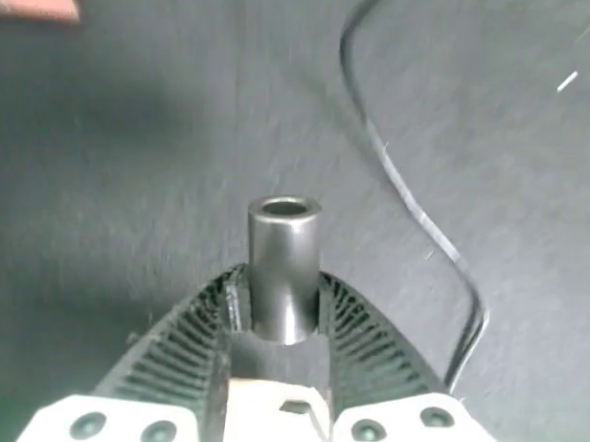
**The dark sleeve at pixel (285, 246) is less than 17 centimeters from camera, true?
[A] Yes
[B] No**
[A] Yes

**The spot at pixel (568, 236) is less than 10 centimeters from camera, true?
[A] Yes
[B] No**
[B] No

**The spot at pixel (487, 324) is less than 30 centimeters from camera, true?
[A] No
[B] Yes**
[B] Yes

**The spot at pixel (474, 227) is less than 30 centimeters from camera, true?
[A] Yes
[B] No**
[A] Yes

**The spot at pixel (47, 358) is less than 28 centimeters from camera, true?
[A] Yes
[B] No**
[A] Yes

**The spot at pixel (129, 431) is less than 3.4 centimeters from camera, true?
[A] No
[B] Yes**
[A] No

